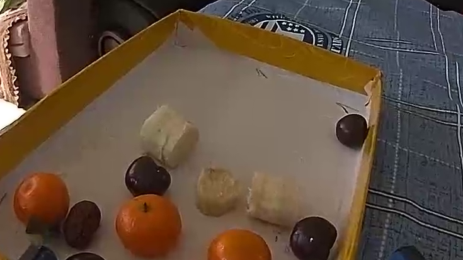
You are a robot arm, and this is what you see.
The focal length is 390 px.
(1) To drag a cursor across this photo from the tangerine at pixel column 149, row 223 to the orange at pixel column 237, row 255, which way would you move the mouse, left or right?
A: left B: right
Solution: B
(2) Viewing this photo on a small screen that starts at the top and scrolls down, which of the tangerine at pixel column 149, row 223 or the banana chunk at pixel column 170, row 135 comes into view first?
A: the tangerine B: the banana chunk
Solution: B
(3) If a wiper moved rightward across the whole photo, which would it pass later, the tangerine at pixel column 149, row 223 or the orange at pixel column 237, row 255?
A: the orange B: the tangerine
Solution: A
